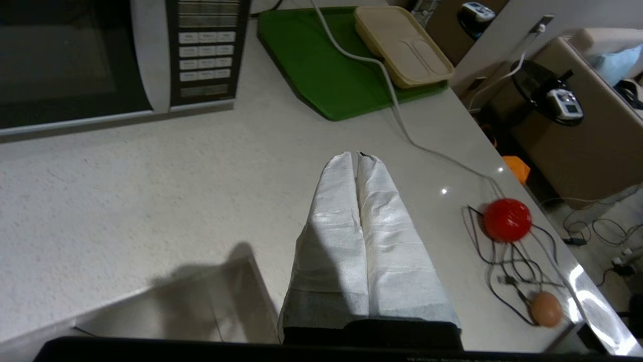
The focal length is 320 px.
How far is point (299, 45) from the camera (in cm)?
65.3
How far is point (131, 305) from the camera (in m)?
0.355
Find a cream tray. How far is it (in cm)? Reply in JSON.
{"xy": [401, 46], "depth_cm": 71.2}
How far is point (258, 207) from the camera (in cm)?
45.8
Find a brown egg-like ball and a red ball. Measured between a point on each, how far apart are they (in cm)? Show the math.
Brown egg-like ball: pixel (546, 308), depth ≈ 51.4 cm
Red ball: pixel (507, 219), depth ≈ 54.3 cm
Gap in the image plane ≈ 14.9 cm
Depth gap = 54.3 − 51.4 = 2.9 cm
Distance = √(gap in the image plane² + depth gap²) = √(14.9² + 2.9²) = 15.2 cm
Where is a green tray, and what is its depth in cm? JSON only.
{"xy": [326, 65], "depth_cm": 65.4}
